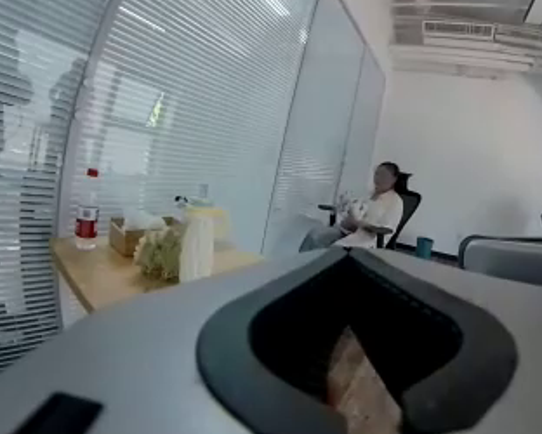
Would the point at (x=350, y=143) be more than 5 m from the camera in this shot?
no
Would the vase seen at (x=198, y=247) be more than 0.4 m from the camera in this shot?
yes
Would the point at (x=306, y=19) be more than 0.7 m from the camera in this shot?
yes
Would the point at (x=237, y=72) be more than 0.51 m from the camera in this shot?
yes
